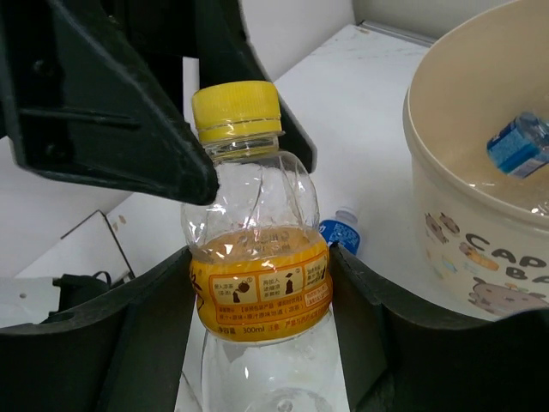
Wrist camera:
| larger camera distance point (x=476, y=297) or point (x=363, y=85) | Point (x=363, y=85) |
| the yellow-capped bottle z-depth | 108 mm |
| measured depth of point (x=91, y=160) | 129 mm |
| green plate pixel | Not in the image |
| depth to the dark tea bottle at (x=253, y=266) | Not found |
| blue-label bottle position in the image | (x=519, y=144) |
